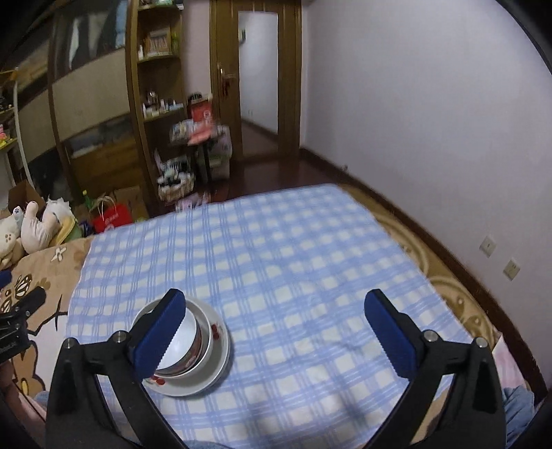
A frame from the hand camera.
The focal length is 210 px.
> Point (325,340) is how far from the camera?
About 317 mm from the camera.
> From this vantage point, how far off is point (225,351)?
That's 286 mm.
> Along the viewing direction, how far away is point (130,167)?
Its depth is about 1240 mm.
